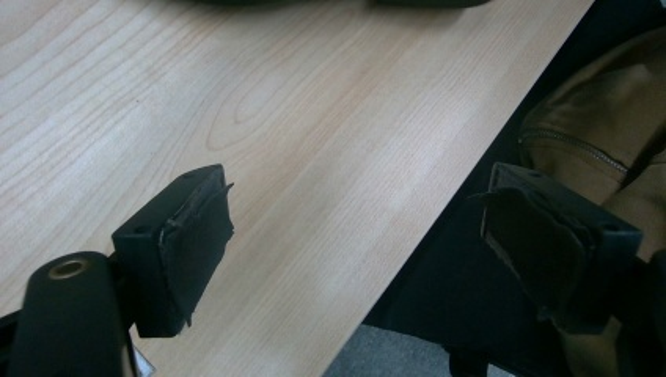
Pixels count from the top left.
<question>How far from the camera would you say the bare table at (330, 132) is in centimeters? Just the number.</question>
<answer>20.8</answer>
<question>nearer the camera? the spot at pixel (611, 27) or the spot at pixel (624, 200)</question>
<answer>spot at pixel (624, 200)</answer>
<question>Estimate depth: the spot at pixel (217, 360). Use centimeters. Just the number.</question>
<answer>18.3</answer>
